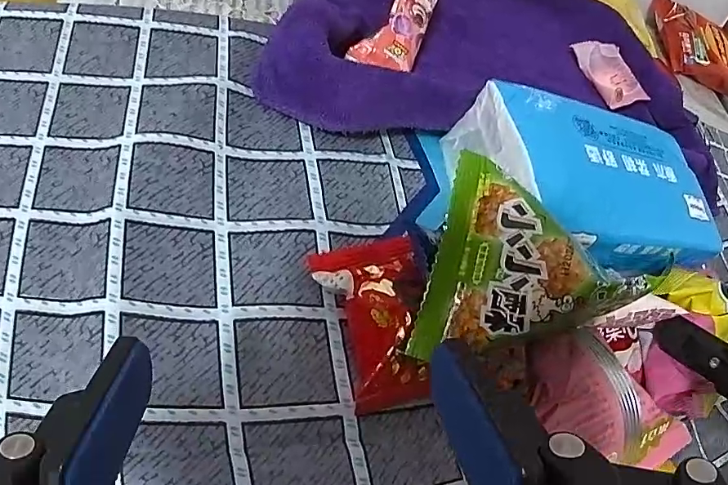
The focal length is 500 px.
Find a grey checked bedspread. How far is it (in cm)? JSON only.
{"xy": [15, 221], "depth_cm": 18.2}
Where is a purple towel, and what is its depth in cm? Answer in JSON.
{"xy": [505, 33], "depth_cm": 35.5}
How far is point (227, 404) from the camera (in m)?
0.167
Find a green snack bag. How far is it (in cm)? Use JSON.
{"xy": [505, 270], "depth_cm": 15.0}
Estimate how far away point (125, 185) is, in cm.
20.2
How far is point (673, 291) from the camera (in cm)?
19.8
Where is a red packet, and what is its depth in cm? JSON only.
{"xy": [382, 311], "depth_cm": 17.7}
